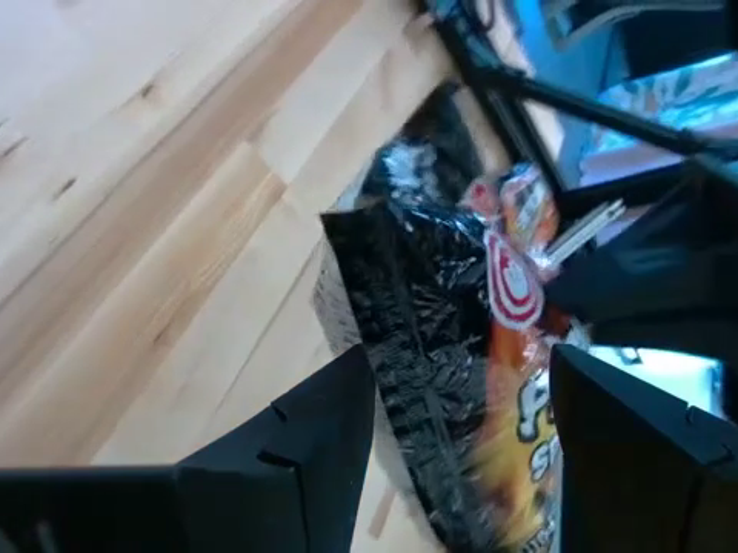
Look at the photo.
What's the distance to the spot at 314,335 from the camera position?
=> About 37.4 cm.
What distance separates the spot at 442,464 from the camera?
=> It's about 12.4 cm away.
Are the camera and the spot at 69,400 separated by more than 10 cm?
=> yes
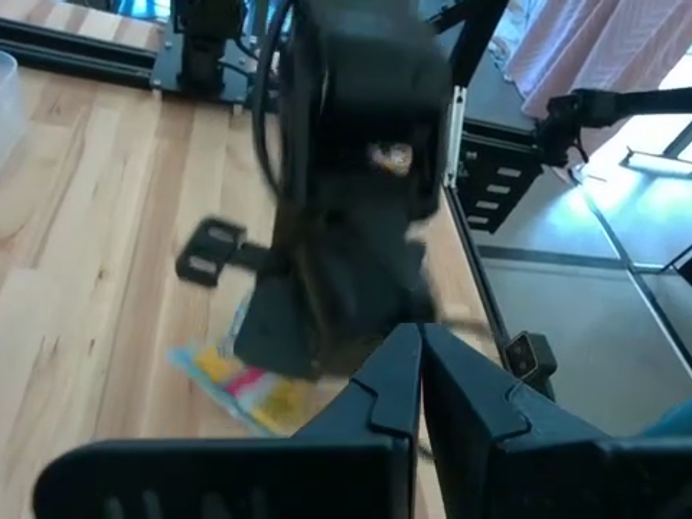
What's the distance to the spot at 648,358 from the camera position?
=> About 194.9 cm.
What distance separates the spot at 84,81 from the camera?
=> It's about 65.7 cm away.
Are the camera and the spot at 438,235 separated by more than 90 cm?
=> no
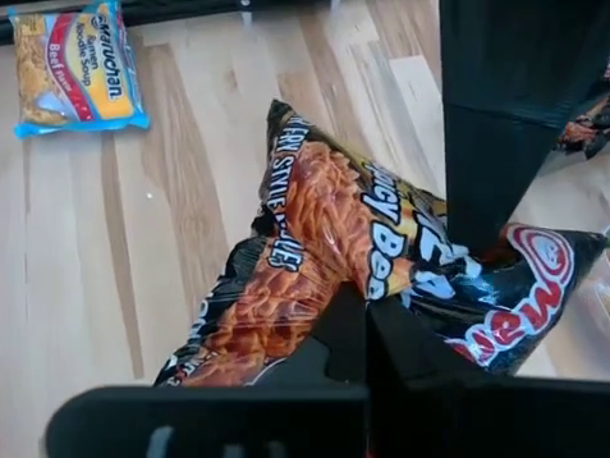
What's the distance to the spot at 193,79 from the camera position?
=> About 44.5 cm.
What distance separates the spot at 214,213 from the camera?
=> It's about 39.7 cm away.
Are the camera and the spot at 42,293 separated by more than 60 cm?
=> no
